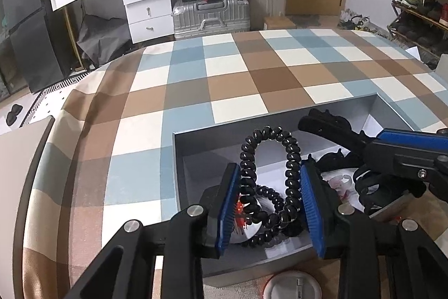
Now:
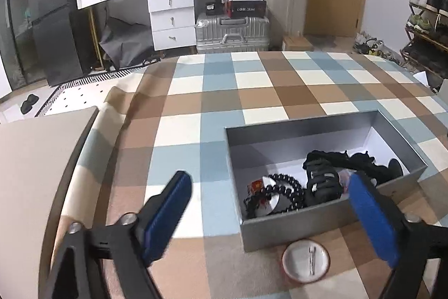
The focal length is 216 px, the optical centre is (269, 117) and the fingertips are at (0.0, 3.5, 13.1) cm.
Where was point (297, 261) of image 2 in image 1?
[283, 296]
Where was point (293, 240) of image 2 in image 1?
[276, 272]
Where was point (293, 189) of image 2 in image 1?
[273, 206]
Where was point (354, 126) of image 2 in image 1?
[348, 115]
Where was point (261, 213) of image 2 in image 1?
[236, 240]
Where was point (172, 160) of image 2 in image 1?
[131, 171]
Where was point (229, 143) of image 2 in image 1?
[179, 151]
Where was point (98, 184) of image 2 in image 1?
[57, 206]
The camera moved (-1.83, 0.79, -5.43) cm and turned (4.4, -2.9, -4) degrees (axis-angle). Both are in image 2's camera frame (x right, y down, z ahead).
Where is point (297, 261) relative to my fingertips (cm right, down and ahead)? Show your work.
Same point in image 1: (283, 296)
Lens distortion: too large to triangulate
Estimated depth ≈ 15.3 cm
Right of the camera ≈ 2.4 cm
Down from the camera ≈ 12.2 cm
From the fingertips = (right, down, depth) - fingertips = (2.4, 12.2, 15.3) - (0.0, 3.5, 13.1) = (2.4, 8.7, 2.2) cm
Would the fingertips close on that exact spot? no
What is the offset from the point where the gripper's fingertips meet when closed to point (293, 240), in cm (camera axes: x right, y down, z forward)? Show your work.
Same point in image 1: (276, 272)
Lens distortion: too large to triangulate
Estimated depth ≈ 16.6 cm
Right of the camera ≈ 2.1 cm
Down from the camera ≈ 10.8 cm
From the fingertips = (right, down, depth) - fingertips = (2.1, 10.8, 16.6) - (0.0, 3.5, 13.1) = (2.1, 7.3, 3.5) cm
Would the fingertips close on that exact spot? no
